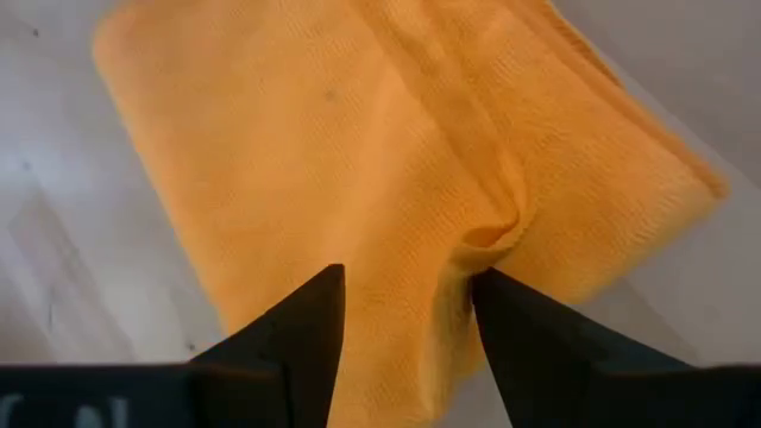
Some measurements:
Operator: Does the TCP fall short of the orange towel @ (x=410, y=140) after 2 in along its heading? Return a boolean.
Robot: False
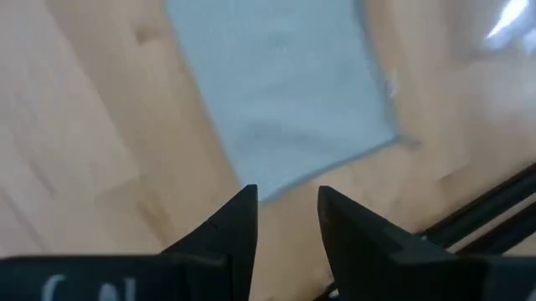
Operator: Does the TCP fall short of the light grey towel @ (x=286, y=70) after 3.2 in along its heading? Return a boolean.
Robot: True
